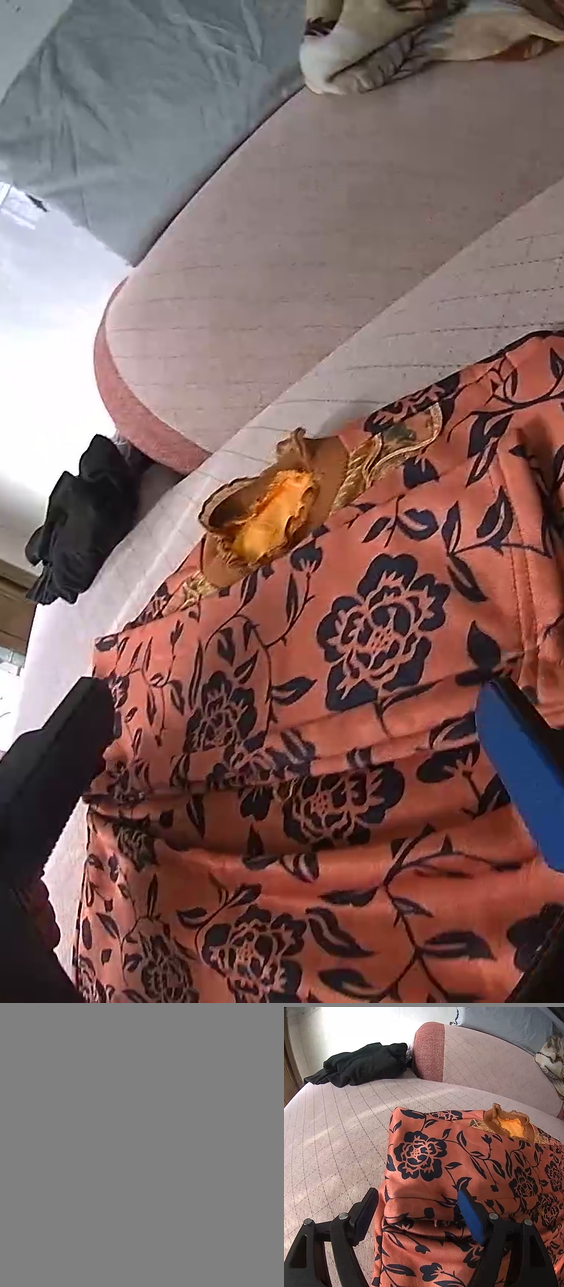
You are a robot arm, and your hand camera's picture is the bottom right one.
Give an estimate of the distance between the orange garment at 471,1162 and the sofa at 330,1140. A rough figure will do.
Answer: approx. 24 centimeters
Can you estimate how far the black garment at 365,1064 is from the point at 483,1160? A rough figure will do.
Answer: approx. 37 centimeters
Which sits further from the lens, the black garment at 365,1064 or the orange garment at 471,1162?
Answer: the black garment
